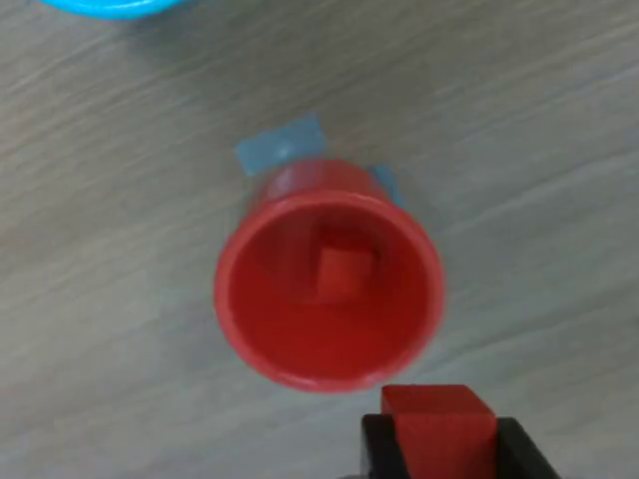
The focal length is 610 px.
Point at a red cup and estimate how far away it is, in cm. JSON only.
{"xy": [329, 284], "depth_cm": 30.5}
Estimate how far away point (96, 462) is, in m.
0.374
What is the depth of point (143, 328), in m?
0.339
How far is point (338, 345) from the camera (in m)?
0.285
